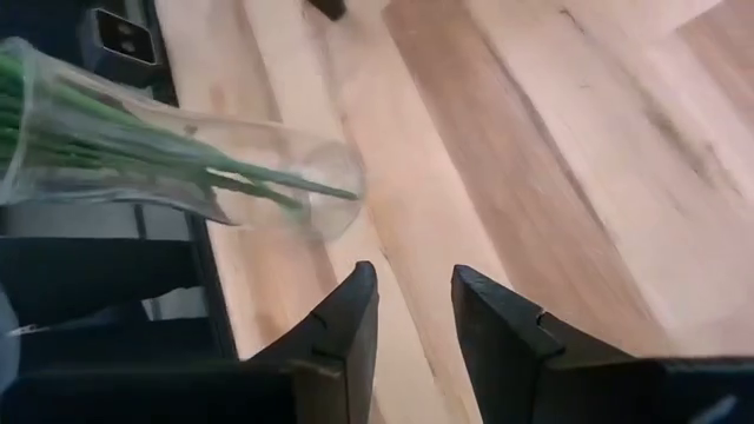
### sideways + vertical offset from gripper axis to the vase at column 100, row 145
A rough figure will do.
10 cm to the left, 3 cm up

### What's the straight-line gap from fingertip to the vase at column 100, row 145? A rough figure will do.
~11 cm

